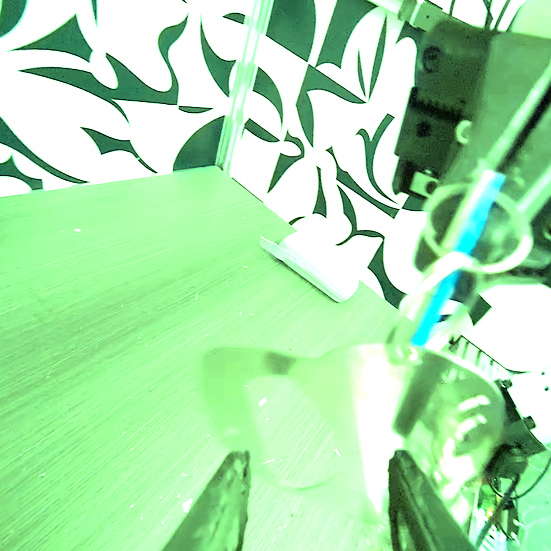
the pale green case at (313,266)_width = 7.2 centimeters
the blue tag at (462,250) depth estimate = 6.1 centimeters
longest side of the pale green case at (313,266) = 17.7 centimeters
